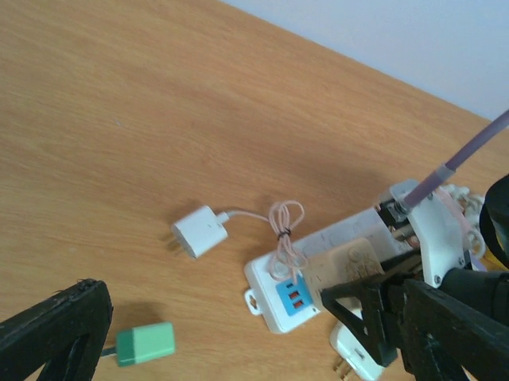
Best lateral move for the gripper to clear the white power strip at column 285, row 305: left.
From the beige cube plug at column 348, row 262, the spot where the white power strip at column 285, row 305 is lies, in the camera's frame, 57 mm left, 49 mm down and 24 mm forward.
